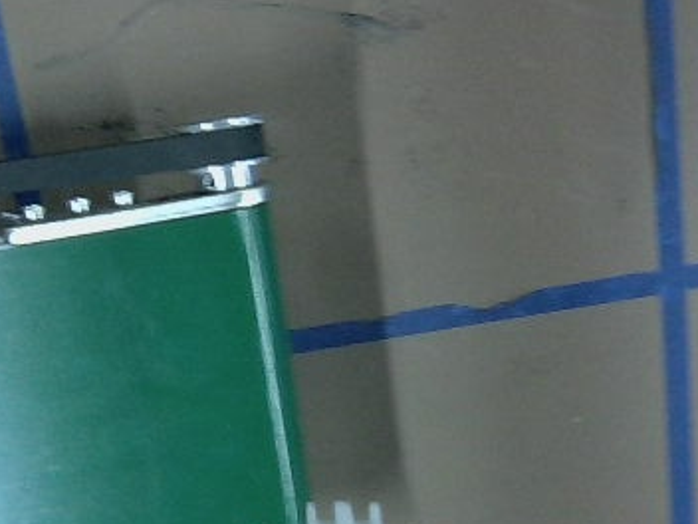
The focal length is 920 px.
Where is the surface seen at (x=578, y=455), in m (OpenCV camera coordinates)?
(0.092, 0.078, 0.374)

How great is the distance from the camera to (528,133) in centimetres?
35.0

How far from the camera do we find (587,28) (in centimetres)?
34.5

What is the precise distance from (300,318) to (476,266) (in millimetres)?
70

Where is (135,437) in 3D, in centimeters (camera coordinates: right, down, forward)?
(-7.0, 5.7, 29.2)

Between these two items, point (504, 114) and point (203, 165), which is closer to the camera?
point (203, 165)

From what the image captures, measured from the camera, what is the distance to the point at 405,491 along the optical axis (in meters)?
0.372

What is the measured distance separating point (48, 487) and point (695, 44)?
0.903 feet

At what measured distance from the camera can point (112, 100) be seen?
33.7 centimetres

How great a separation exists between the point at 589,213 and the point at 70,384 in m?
0.201

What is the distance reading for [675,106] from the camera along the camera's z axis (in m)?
0.352

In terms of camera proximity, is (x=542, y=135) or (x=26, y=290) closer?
(x=26, y=290)

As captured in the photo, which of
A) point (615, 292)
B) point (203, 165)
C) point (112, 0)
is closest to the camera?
point (203, 165)

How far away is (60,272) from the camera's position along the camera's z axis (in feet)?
0.922

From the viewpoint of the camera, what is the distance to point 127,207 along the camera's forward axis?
0.922 feet

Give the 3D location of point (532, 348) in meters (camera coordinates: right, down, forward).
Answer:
(0.071, 0.034, 0.365)

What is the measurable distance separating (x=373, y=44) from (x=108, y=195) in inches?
4.47

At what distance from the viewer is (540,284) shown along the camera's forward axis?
36.1 centimetres

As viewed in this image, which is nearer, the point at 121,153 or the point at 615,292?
the point at 121,153

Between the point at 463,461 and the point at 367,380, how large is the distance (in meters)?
0.052

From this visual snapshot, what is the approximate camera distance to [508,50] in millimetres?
344

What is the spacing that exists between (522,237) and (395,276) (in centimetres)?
5.0

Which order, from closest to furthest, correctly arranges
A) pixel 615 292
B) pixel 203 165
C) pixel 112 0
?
pixel 203 165 → pixel 112 0 → pixel 615 292
